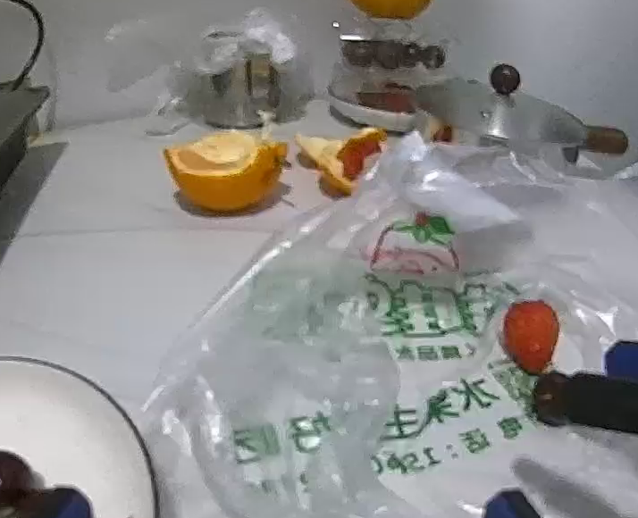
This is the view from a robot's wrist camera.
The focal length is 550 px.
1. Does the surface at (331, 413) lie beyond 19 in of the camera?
No
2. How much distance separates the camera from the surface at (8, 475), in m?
Around 0.18 m
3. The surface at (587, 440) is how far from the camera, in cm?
Around 24 cm
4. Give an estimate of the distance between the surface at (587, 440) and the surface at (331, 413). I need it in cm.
Around 13 cm
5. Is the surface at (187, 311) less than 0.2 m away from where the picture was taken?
No
